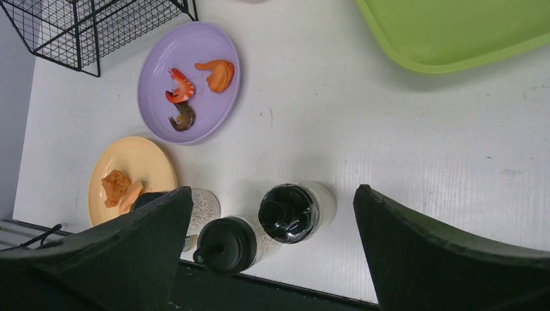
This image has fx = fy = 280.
Pushing the tray at (440, 35) from its right side in the image, would it travel toward the edge or the middle of the photo?
1: the edge
2: the middle
2: the middle
Should the camera pan right to bring the tray at (440, 35) to the centre of the shot?
1: no
2: yes
2: yes
